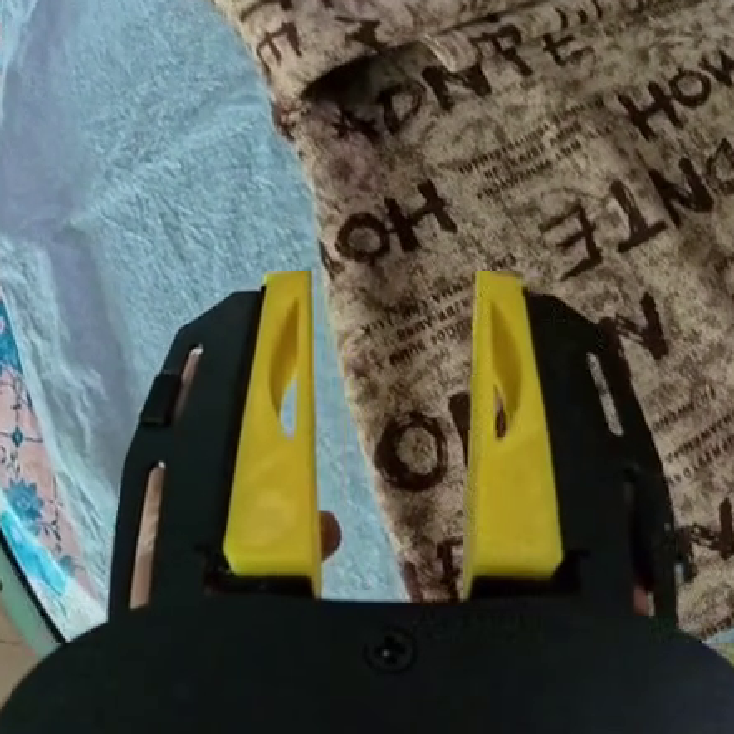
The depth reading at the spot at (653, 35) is 11.0 inches.
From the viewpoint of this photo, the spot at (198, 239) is 14.0 inches away.
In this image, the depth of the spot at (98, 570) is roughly 13.5 inches.
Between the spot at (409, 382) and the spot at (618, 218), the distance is 7.2 inches.
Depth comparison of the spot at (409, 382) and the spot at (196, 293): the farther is the spot at (196, 293).
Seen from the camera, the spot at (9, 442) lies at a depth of 15.6 inches.
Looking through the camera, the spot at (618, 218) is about 11.1 inches away.
